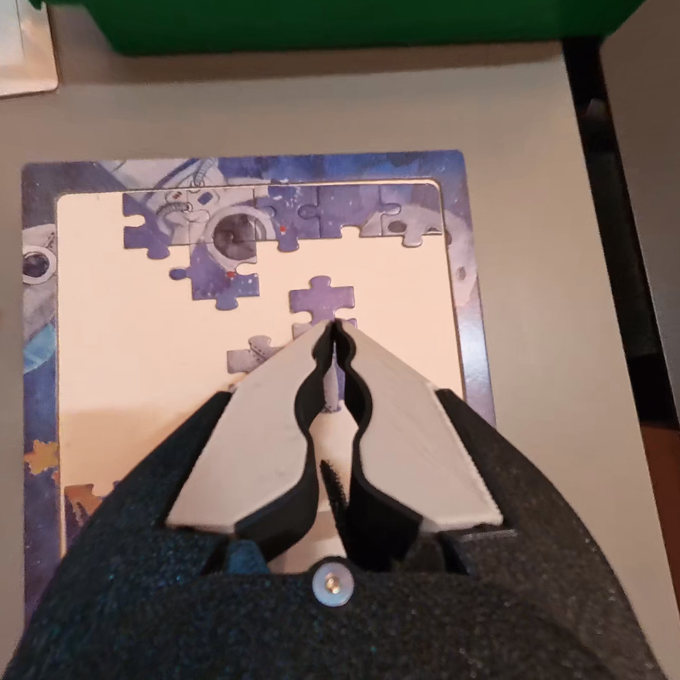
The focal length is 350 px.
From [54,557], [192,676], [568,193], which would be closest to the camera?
[192,676]

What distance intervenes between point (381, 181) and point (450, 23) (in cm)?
8.4

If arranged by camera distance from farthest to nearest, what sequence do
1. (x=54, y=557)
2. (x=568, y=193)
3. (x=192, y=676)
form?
(x=568, y=193)
(x=54, y=557)
(x=192, y=676)

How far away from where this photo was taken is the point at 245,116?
0.185 m

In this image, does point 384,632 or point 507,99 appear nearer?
point 384,632

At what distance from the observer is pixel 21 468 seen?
0.495ft

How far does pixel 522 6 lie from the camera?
181mm

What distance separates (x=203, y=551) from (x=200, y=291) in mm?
133

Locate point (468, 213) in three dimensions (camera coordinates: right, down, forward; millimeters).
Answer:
(66, -64, 186)

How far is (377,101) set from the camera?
19.2 cm

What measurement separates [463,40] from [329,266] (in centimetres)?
14.3

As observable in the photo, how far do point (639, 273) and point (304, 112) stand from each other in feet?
0.641

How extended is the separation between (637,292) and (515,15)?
153 millimetres

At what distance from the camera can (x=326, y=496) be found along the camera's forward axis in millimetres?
159

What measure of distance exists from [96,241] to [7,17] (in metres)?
0.122

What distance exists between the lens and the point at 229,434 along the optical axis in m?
0.080

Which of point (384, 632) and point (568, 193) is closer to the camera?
point (384, 632)

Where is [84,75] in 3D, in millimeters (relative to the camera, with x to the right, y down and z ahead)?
(-127, -130, 181)

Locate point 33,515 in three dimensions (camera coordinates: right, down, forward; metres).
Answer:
(-0.134, 0.077, 0.148)

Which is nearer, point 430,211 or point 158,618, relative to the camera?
point 158,618

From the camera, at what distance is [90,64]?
0.182m

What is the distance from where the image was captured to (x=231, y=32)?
7.00 inches

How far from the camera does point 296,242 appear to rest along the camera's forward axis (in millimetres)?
177
